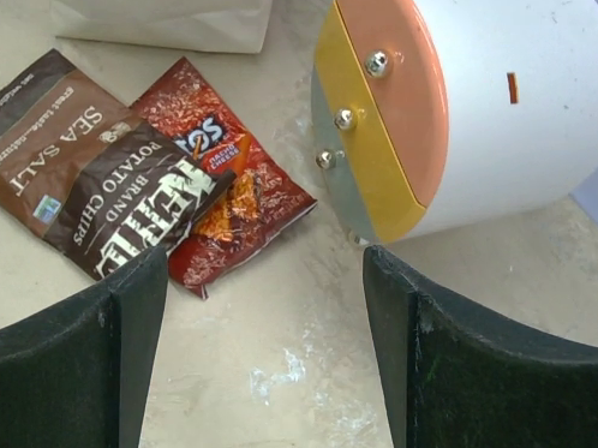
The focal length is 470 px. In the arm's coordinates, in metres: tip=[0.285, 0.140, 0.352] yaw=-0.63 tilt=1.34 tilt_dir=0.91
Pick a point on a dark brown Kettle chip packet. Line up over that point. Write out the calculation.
Dark brown Kettle chip packet: at (57, 150)
Spot straight below the gripper: (220, 373)
Offset right in the picture ≈ -0.179 m
Offset up in the picture ≈ 0.211 m
Picture right, in the arm's axes = (cos(yaw), sin(yaw)) = (cos(-0.63), sin(-0.63)) = (0.808, -0.589)
Picture up, in the arm's axes = (-sin(yaw), cos(yaw)) = (0.589, 0.808)
Move = offset right * picture right + offset up * picture up = -0.179 * (0.808, -0.589) + 0.211 * (0.589, 0.808) = (-0.020, 0.276) m
Target = tip + move = (0.285, 0.140) + (-0.020, 0.276) = (0.265, 0.416) m
Length of the move = sqrt((-0.020)^2 + 0.276^2) = 0.277 m
Lined up already (within 0.02 m)? 0.277 >= 0.02, so no
